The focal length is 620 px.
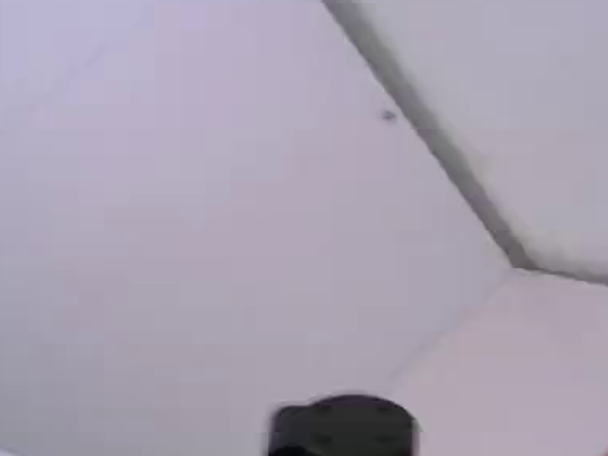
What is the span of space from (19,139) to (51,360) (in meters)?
0.289

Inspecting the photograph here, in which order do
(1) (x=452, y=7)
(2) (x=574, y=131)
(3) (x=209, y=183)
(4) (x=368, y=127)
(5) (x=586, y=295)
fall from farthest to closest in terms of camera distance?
(4) (x=368, y=127)
(3) (x=209, y=183)
(5) (x=586, y=295)
(1) (x=452, y=7)
(2) (x=574, y=131)

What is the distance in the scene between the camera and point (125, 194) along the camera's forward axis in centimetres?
81.6

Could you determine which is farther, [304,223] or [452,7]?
[304,223]

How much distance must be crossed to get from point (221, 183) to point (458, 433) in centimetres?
44.0

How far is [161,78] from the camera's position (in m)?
0.825

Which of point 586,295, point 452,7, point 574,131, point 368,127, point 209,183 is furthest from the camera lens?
point 368,127

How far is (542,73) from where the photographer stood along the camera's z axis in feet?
2.174

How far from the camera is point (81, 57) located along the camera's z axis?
800 millimetres

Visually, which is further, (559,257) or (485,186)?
(485,186)

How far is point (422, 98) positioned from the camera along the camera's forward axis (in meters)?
0.922

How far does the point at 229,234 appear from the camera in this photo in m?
0.852

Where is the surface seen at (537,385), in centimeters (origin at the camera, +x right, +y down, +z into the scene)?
(26.0, 17.6, 68.3)

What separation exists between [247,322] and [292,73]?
34.9 cm

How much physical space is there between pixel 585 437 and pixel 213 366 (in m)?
0.481

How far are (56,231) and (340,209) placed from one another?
386 mm

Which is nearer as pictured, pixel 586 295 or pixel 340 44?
pixel 586 295

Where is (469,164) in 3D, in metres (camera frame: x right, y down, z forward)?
(0.242, -0.091, 0.927)

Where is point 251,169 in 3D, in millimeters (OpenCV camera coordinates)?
(-72, -78, 858)

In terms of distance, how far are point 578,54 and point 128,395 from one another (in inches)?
26.42

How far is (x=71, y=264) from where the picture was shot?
0.802 meters

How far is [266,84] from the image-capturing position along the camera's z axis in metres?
0.861

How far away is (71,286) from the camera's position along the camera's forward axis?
80.3cm
